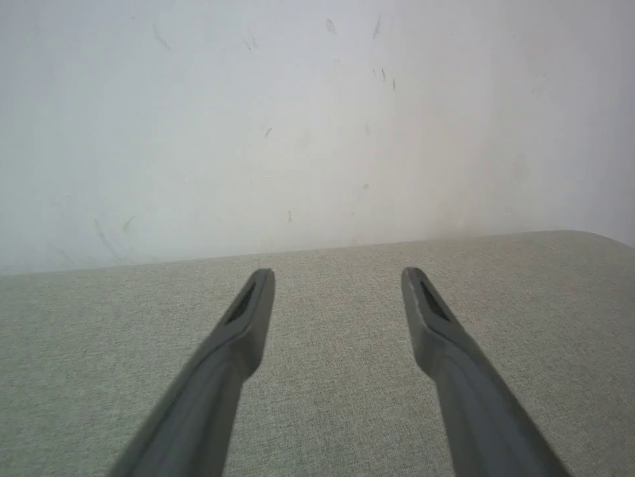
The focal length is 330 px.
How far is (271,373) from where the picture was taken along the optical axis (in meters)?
0.23

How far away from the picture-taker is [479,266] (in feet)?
1.22

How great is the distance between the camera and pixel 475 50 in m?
0.46

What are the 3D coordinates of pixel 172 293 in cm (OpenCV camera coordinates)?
(-13.7, 5.1, 32.6)

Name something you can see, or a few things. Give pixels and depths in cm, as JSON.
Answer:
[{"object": "pale wall", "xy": [326, 118], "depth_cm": 47.0}]

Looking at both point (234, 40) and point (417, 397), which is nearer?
point (417, 397)

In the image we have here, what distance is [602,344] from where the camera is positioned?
25.6cm

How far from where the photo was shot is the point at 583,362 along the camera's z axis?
239mm

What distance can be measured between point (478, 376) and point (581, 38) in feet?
2.23

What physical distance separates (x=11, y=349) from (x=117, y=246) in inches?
10.40

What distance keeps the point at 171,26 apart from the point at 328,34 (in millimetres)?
187

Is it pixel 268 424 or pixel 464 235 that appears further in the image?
pixel 464 235

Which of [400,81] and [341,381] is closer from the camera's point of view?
[341,381]

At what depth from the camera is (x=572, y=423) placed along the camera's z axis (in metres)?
0.20

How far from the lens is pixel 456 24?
17.18 inches

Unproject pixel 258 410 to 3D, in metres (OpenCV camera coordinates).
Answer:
(-0.036, 0.105, 0.207)

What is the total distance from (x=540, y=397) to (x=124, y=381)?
11.08 inches

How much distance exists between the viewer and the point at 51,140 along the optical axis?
0.42 meters
